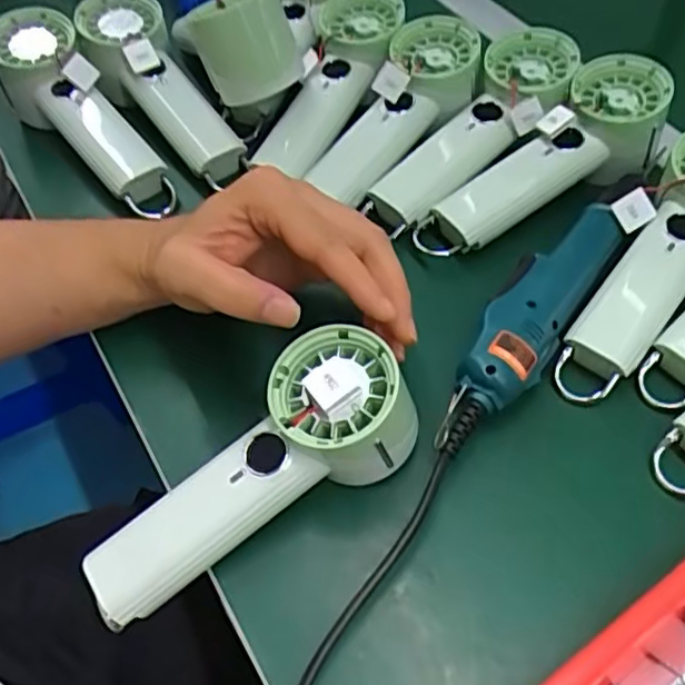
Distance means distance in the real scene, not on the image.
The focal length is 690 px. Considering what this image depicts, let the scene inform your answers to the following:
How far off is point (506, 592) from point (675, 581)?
0.258 feet

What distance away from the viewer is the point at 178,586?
1.066 feet

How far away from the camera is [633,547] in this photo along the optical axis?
0.338 m

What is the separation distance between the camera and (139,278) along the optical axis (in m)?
0.384

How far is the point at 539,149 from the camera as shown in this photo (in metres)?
0.448

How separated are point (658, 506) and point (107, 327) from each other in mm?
326

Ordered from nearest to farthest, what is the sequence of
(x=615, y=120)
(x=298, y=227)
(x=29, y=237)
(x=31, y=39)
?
(x=298, y=227)
(x=29, y=237)
(x=615, y=120)
(x=31, y=39)

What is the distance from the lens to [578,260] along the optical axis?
1.320ft

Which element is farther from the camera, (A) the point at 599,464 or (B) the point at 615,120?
(B) the point at 615,120

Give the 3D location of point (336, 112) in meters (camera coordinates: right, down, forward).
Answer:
(-0.004, -0.169, 0.514)

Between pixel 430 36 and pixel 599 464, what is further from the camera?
pixel 430 36

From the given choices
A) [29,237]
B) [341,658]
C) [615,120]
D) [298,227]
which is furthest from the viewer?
[615,120]

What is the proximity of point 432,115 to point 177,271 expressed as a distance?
25.0cm

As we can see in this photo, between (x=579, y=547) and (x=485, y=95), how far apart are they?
0.979ft

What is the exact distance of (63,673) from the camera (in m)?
0.431

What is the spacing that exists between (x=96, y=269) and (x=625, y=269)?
298mm

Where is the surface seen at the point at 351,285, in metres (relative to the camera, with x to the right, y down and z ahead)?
(0.005, -0.027, 0.331)

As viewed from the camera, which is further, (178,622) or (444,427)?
(178,622)

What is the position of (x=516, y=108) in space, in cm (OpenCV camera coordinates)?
(11.3, -15.2, 44.7)

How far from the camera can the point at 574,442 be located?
1.218ft

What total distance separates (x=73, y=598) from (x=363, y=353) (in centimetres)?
27.4

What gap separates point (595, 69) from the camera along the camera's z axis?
45.7 centimetres

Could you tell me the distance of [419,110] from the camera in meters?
0.486
